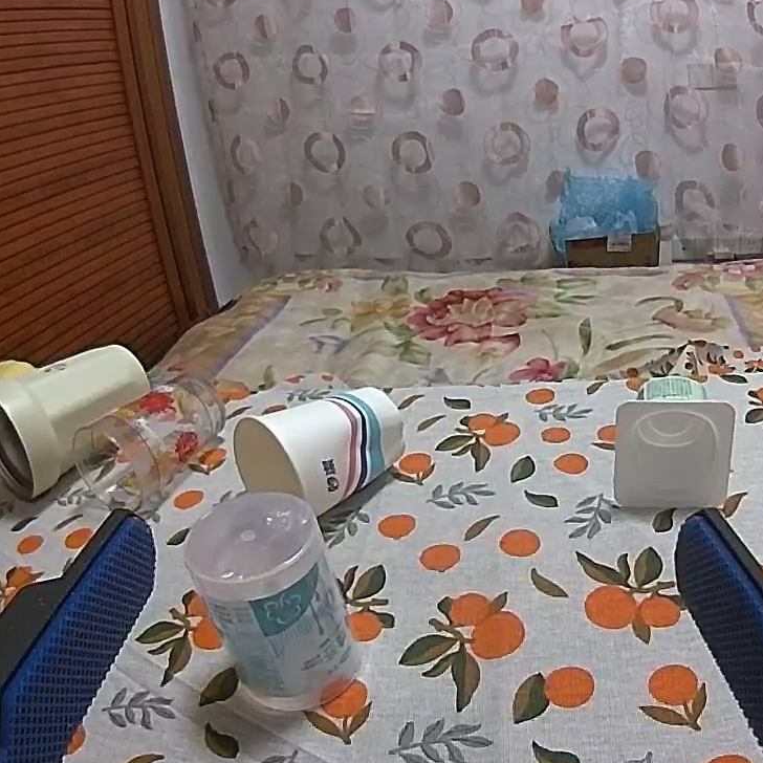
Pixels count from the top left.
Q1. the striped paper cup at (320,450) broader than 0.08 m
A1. No

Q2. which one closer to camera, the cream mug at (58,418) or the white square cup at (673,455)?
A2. white square cup

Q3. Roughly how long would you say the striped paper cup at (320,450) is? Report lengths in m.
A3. 0.102

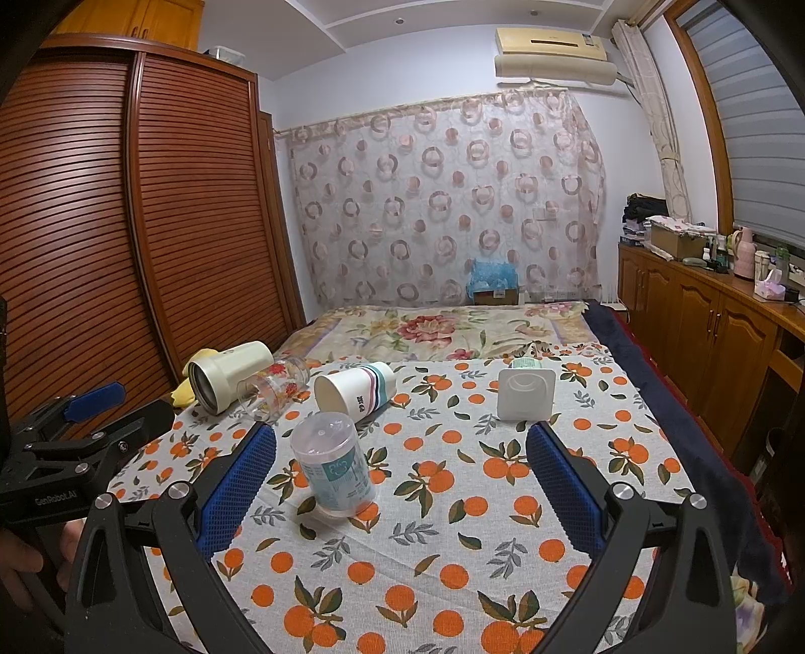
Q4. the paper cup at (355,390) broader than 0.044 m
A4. Yes

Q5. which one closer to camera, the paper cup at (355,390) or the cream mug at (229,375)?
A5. paper cup

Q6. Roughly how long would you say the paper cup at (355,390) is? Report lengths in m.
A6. 0.100

